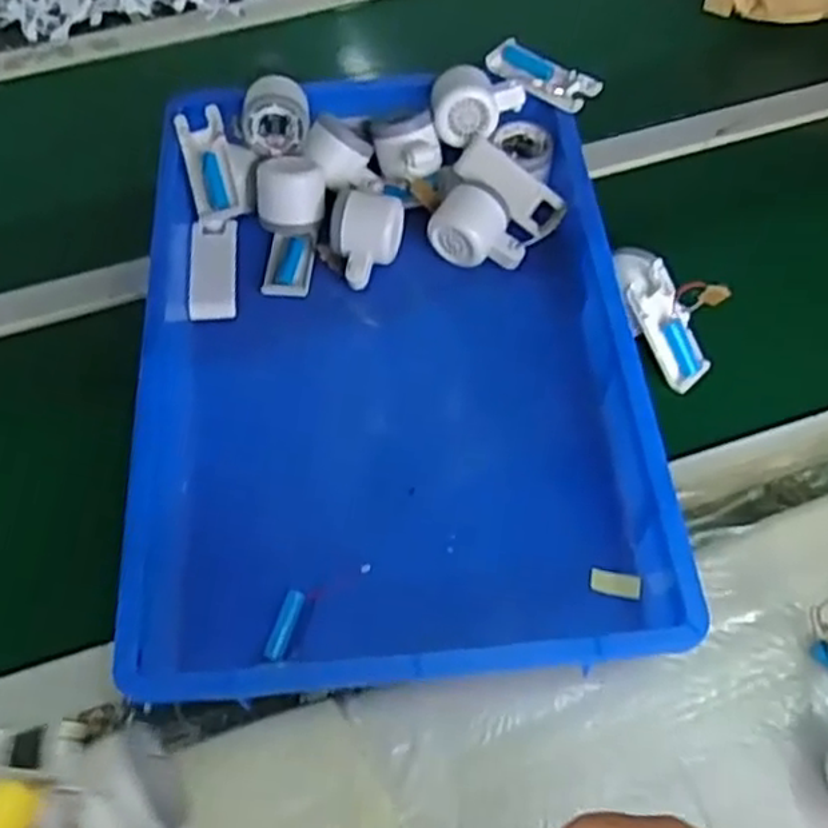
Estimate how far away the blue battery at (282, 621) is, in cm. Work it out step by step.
Endpoints: (298, 590), (271, 661)
True size ≈ 5.3 cm
Apparent size = √((298 - 271)² + (661 - 590)²) = 76 px
Focal length ≈ 850 px
Distance = focal length × true size / apparent size = 850 × 5.3 / 76 = 59.3 cm
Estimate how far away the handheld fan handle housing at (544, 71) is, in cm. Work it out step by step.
Endpoints: (492, 49), (592, 98)
True size ≈ 10.2 cm
Apparent size = √((592 - 492)² + (98 - 49)²) = 111 px
Distance = focal length × true size / apparent size = 850 × 10.2 / 111 = 78.1 cm
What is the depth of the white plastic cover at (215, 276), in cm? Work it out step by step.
Endpoints: (199, 223), (198, 321)
True size ≈ 8.6 cm
Apparent size = √((199 - 198)² + (321 - 223)²) = 98 px
Distance = focal length × true size / apparent size = 850 × 8.6 / 98 = 74.6 cm
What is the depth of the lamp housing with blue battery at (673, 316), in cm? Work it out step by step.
Endpoints: (619, 249), (684, 394)
True size ≈ 12.9 cm
Apparent size = √((684 - 619)² + (394 - 249)²) = 159 px
Distance = focal length × true size / apparent size = 850 × 12.9 / 159 = 69.0 cm
